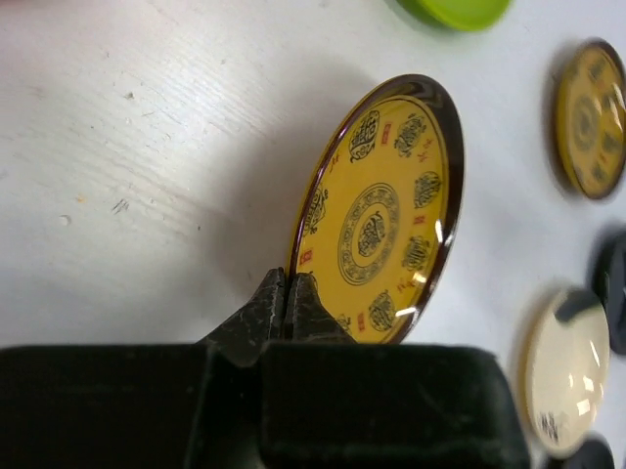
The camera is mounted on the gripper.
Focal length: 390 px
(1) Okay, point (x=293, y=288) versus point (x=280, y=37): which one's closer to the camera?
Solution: Point (x=293, y=288).
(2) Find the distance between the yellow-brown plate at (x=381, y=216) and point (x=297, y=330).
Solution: ~12.1 cm.
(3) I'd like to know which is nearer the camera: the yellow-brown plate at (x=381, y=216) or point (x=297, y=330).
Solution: Point (x=297, y=330).
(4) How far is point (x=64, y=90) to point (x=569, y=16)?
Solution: ~43.1 cm.
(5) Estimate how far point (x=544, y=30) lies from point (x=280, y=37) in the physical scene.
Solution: ~27.8 cm.
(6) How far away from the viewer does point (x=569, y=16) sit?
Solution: ~35.9 cm.
